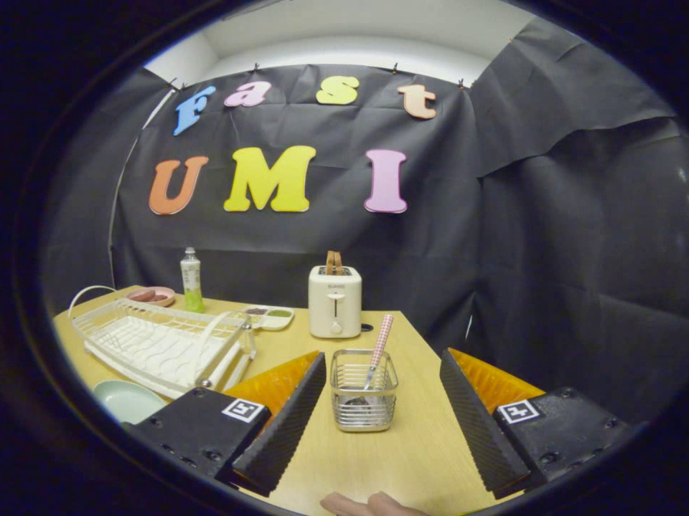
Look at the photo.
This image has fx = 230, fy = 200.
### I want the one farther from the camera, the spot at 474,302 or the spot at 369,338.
the spot at 474,302

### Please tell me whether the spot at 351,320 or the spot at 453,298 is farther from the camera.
the spot at 453,298

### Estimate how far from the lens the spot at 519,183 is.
23.4 in

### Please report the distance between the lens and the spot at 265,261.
33.5 in

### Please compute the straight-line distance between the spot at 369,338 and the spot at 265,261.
20.6 in

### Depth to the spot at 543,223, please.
19.2 in

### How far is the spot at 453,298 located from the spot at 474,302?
4.1 in

